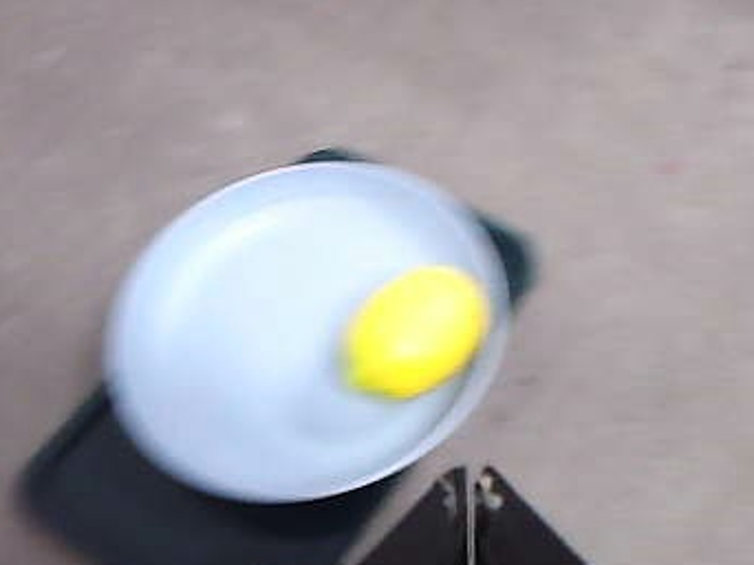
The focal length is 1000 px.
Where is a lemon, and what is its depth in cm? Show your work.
Pixel: (413, 329)
Edges: (349, 388), (479, 283)
Span in pixels = √((479 − 349)² + (388 − 283)²) = 167 px
Physical span ≈ 8.5 cm
Depth = focal length × physical span / span in pixels = 1000 × 8.5 / 167 = 50.9 cm
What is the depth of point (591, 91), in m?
0.616
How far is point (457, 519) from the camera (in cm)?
11.2
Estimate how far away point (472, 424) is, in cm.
51.0
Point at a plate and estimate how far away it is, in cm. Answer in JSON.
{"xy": [232, 334], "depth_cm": 54.7}
